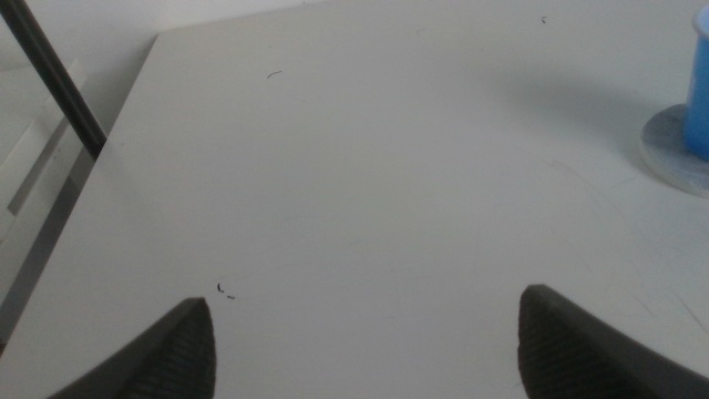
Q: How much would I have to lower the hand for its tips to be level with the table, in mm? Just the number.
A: 110
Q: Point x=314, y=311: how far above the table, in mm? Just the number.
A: 0
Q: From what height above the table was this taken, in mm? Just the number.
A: 210
